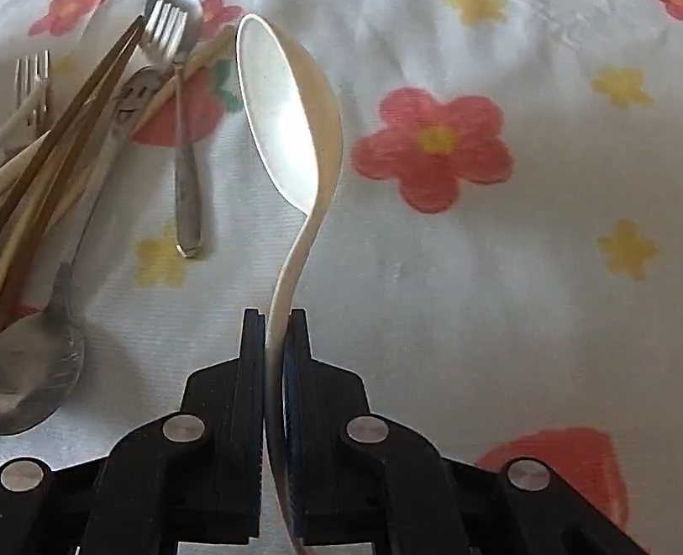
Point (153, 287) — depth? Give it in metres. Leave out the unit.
0.16

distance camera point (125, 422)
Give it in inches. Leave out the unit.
6

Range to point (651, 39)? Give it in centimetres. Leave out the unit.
19

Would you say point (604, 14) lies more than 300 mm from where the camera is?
nope

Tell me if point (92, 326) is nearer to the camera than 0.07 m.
nope

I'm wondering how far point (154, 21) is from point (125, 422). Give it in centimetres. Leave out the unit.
17

